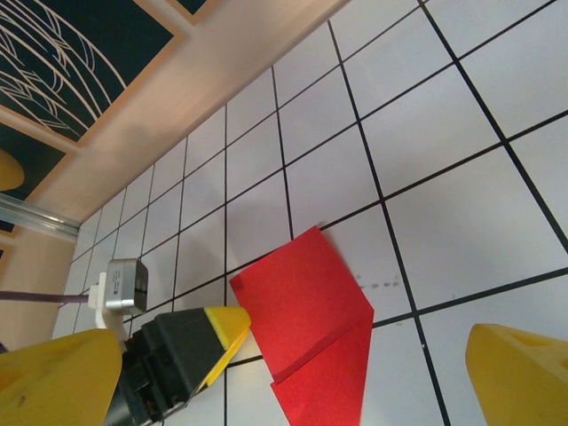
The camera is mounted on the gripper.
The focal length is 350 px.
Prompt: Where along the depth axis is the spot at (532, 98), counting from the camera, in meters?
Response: 0.253 meters.

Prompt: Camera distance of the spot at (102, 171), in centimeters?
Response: 72.5 centimeters.

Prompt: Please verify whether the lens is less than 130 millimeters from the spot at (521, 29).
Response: No.

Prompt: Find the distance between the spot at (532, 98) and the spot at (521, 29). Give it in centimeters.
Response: 7.0 centimeters.

